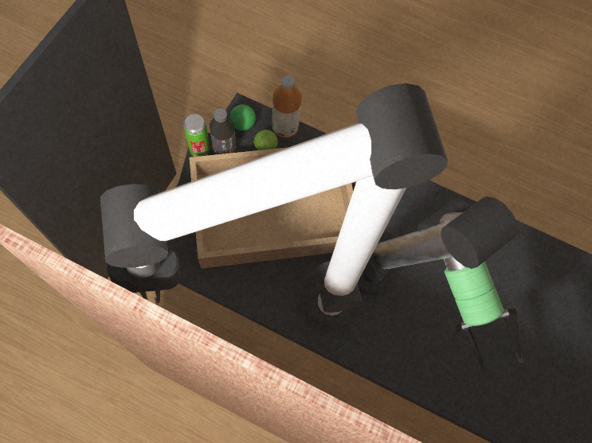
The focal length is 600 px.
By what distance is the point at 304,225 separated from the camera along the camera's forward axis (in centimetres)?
146.5

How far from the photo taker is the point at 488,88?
2632mm

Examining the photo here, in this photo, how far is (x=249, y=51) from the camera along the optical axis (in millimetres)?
2641

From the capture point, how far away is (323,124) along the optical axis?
2.519 m

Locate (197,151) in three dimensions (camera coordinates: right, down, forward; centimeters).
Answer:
(-24.7, -17.5, 148.8)

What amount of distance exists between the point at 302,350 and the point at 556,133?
56.90 inches

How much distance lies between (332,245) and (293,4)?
1.730 m

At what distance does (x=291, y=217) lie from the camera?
1471 mm

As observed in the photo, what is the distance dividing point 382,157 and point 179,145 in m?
1.913

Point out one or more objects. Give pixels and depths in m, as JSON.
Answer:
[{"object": "bottle", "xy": [286, 109], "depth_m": 1.423}, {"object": "ball", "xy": [243, 117], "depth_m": 1.506}, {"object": "can", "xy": [197, 134], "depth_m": 1.413}]

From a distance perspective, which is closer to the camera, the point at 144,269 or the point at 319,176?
the point at 319,176

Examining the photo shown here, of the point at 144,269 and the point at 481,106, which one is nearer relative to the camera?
the point at 144,269

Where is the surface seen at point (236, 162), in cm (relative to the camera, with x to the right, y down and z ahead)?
(-14.8, -14.6, 146.9)

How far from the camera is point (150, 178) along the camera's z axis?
2.166m

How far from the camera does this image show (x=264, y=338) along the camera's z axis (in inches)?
85.34

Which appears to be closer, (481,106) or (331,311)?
(331,311)

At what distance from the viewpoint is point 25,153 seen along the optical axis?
1399 mm

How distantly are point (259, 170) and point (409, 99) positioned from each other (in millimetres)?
194
